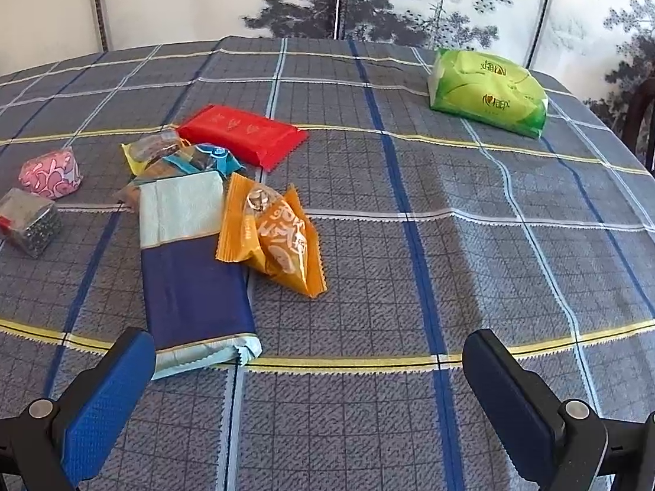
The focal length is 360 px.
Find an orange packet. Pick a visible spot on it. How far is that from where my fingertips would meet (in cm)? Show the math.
Where the fingertips would meet: pixel (311, 324), depth ≈ 12.9 cm
Orange packet: pixel (268, 233), depth ≈ 19.2 cm
Forward = object depth − fingertip depth = 19.2 − 12.9 = 6.3 cm
Right of the fingertips ≈ -2.2 cm
Down from the fingertips ≈ -3.2 cm
Distance = √(forward² + right² + down²) = √(6.3² + (-2.2)² + (-3.2)²) = 7.4 cm
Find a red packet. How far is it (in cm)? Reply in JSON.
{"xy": [258, 139], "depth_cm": 28.9}
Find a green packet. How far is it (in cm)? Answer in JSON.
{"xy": [488, 89], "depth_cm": 33.4}
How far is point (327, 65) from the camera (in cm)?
44.8
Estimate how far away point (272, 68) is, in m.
0.431
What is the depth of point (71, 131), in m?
0.324
